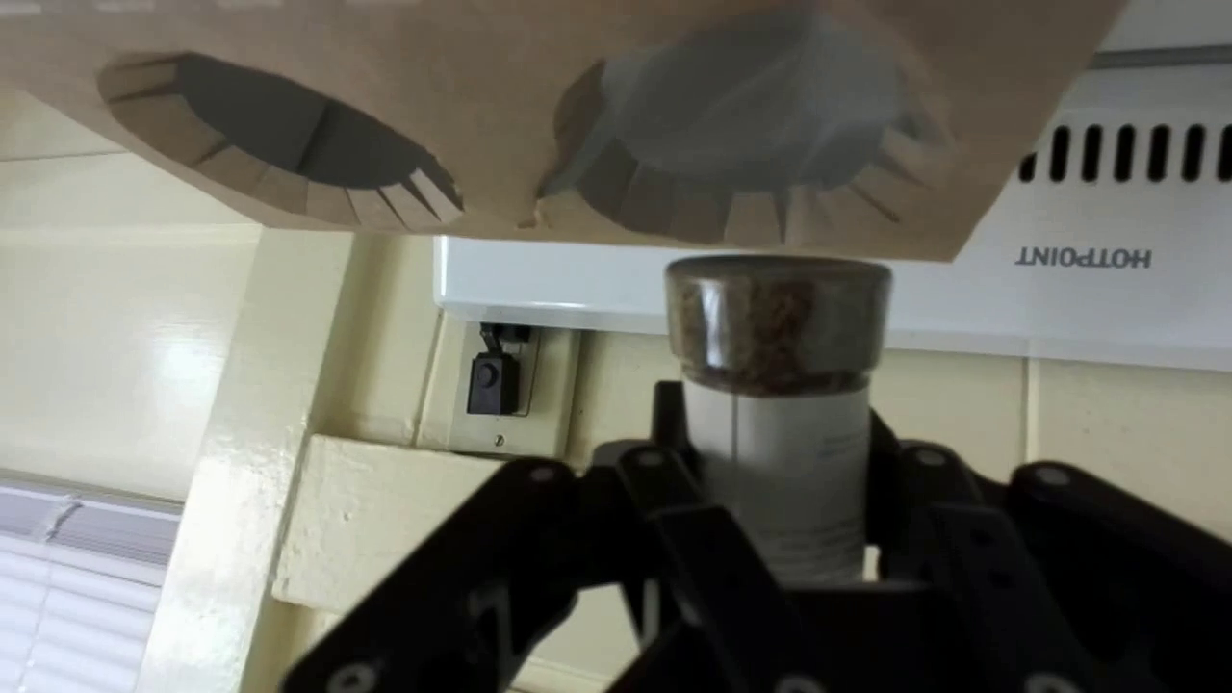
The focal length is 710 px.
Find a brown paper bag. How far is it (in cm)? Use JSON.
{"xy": [597, 152], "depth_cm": 16.6}
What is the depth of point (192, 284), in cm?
69.1
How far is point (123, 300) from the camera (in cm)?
72.7
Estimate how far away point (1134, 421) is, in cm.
30.9
